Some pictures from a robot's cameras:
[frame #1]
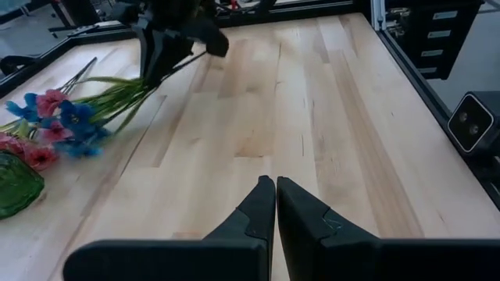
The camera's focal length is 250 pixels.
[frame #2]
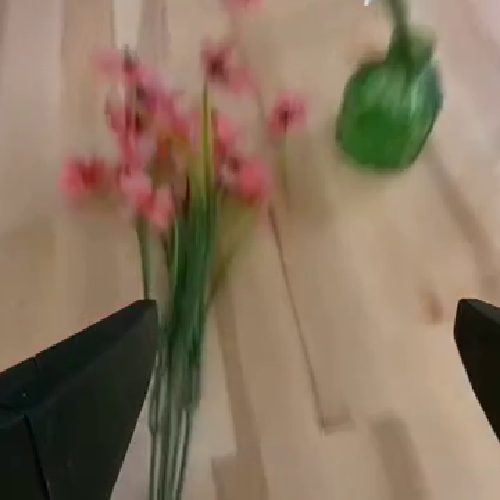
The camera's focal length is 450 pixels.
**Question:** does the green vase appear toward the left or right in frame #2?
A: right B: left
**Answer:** A

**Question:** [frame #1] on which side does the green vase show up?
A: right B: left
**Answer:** B

